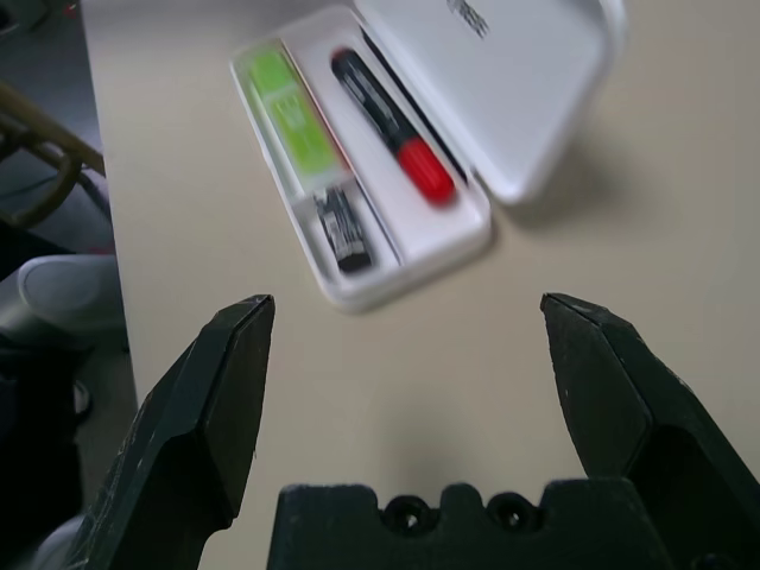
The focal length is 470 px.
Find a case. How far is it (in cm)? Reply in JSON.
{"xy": [494, 77], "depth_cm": 20.5}
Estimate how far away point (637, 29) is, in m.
0.260
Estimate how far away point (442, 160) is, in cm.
24.1
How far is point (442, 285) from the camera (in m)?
0.216
